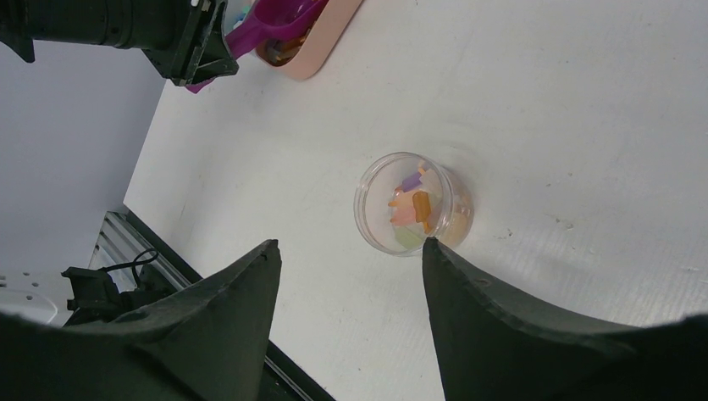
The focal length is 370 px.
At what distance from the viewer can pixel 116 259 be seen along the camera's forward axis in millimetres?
678

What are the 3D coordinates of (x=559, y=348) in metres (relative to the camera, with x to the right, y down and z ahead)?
(0.028, 0.020, 0.050)

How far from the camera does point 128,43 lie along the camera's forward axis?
306 mm

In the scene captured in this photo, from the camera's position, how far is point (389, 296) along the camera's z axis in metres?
0.342

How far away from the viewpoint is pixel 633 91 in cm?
26.3

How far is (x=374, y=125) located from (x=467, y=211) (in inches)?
5.47

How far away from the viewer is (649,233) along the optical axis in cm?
24.3

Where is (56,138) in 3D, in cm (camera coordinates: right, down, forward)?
(-52.5, -10.9, 63.8)

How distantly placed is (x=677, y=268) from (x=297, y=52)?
1.275ft

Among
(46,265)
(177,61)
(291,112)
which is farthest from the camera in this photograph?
(46,265)

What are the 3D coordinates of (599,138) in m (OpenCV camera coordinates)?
(0.182, -0.046, 0.269)

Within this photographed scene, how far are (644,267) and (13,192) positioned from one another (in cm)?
86.9

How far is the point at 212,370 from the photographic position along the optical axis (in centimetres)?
7.7

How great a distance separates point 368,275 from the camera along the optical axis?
360 mm

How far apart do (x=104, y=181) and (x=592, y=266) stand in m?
0.809

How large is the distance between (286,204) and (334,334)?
16.1 centimetres

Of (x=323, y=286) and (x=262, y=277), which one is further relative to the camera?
(x=323, y=286)

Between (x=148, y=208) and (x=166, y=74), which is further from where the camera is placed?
(x=148, y=208)

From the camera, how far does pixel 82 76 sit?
634mm

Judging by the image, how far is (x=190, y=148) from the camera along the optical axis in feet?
1.940

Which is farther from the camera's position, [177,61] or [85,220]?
[85,220]

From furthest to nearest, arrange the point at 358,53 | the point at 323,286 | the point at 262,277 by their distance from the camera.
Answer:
the point at 358,53
the point at 323,286
the point at 262,277

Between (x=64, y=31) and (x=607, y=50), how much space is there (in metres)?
0.405
